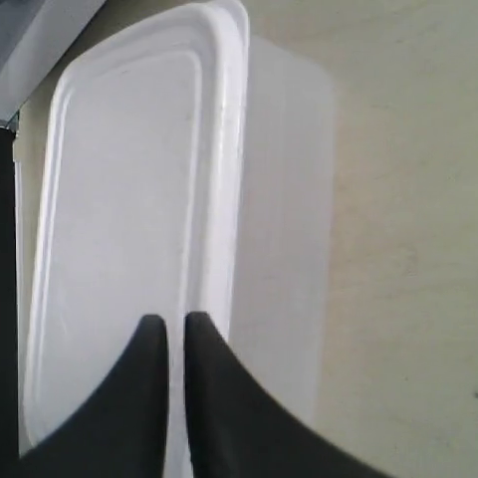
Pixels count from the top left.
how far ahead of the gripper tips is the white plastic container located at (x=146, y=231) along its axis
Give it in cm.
6
